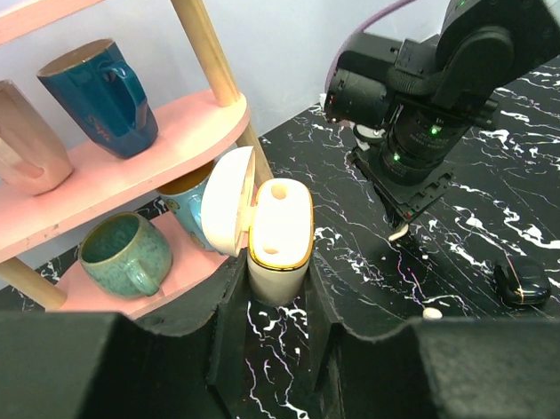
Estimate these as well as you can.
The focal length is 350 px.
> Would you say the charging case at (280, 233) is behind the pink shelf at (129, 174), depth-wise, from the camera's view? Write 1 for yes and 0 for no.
0
